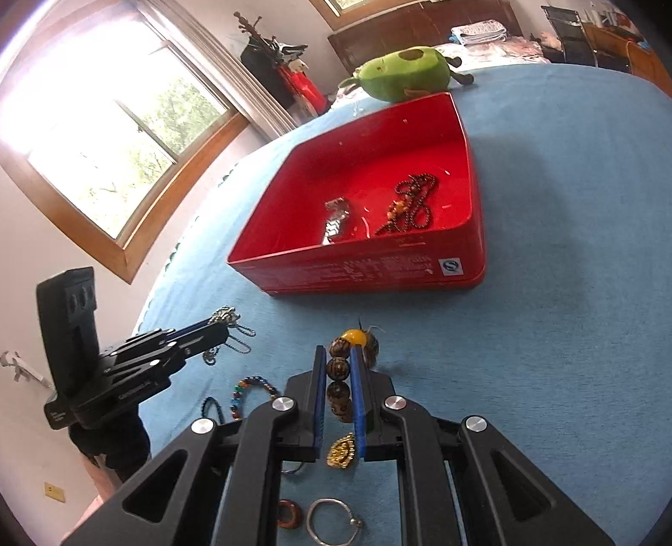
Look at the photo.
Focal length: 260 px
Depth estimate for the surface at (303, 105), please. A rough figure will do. Maybe 1.98 m.
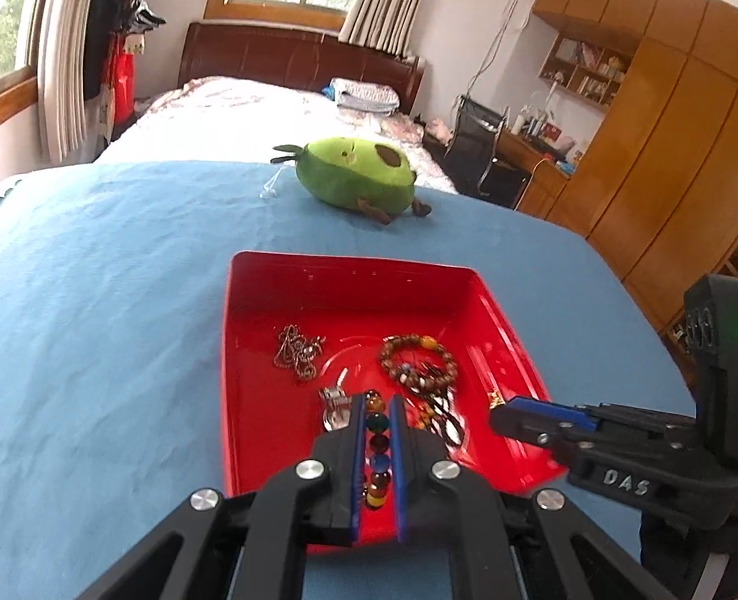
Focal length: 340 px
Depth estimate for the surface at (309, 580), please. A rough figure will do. Maybe 0.16 m.
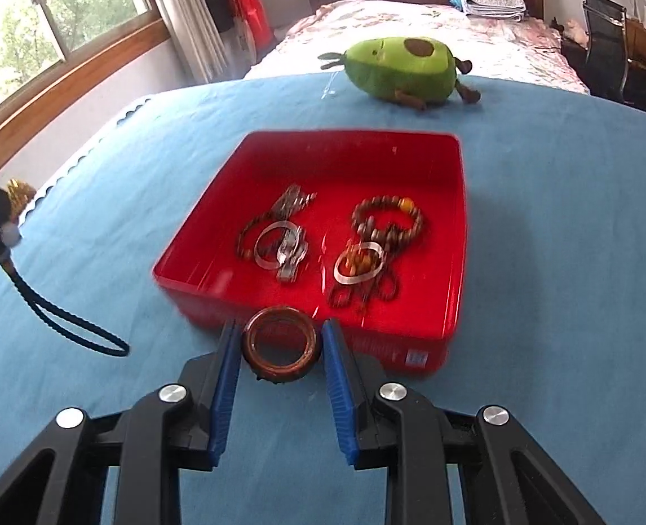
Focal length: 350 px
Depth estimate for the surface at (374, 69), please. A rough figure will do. Maybe 0.47 m.
